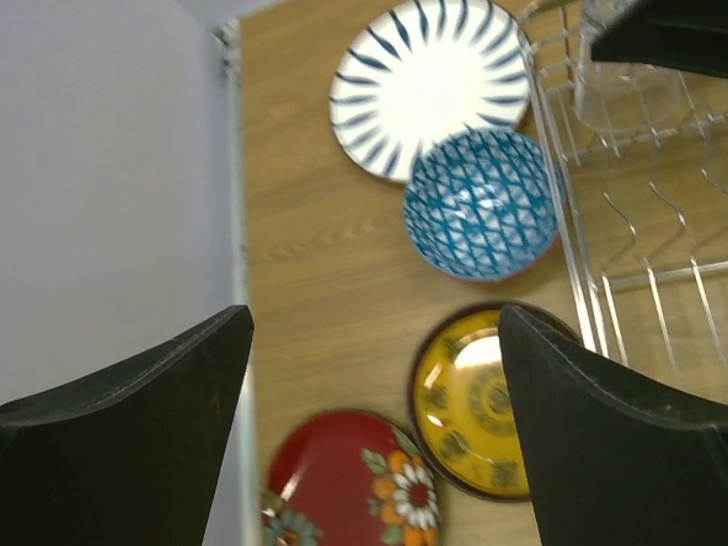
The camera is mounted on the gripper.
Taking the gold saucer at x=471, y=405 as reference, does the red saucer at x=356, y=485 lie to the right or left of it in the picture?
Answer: left
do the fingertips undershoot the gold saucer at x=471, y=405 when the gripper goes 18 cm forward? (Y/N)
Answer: N
